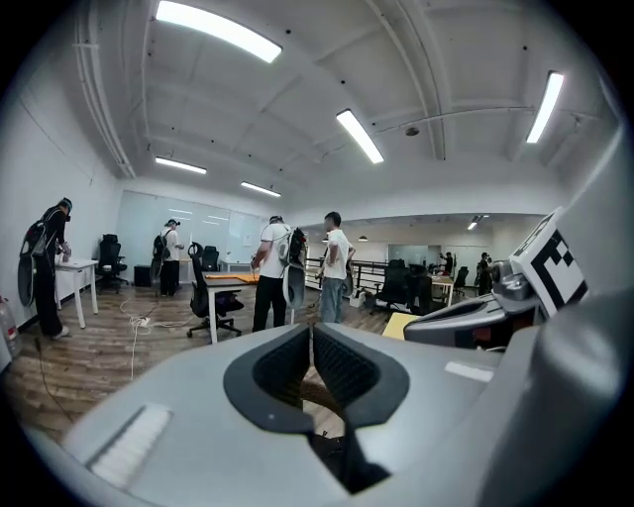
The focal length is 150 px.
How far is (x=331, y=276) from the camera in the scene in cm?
185.4

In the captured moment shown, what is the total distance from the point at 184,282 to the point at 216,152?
375.6 centimetres

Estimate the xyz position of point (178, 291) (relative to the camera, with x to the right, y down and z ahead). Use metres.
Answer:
(-3.217, 0.985, 2.765)

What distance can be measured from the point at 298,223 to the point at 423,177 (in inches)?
166.41

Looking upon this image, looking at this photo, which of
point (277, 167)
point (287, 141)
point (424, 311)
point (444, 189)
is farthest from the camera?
point (277, 167)

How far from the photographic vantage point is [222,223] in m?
4.307

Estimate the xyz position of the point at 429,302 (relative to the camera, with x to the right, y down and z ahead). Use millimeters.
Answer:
(1750, 792, 1860)

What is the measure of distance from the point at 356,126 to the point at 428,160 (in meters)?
2.405

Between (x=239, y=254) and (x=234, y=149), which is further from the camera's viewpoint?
(x=239, y=254)

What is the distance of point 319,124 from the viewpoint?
100.25 inches

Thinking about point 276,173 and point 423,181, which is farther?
point 276,173

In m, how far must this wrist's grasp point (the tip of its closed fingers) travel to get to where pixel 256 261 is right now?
1.544

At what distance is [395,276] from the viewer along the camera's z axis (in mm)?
2858

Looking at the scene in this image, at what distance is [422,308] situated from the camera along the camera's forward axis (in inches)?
75.41

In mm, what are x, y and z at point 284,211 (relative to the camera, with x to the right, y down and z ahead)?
(-1217, -1639, 6059)

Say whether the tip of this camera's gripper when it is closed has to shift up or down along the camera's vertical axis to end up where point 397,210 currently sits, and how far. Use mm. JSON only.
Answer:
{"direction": "up", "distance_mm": 1003}

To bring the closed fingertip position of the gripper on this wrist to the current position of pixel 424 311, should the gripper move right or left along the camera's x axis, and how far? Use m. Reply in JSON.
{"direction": "right", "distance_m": 1.689}

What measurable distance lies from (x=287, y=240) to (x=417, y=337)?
1.451m

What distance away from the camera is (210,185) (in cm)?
386.2

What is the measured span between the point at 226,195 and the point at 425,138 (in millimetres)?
5575

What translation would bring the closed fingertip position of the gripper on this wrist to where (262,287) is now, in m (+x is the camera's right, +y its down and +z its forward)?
(-0.550, 0.337, 1.377)

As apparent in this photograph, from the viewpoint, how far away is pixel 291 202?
5.957 m

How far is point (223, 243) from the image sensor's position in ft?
14.278

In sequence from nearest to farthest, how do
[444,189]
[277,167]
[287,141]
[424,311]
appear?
[424,311]
[444,189]
[287,141]
[277,167]

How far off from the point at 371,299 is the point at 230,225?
472.0 cm

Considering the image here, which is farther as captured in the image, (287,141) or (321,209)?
(321,209)

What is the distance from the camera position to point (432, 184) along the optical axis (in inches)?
103.76
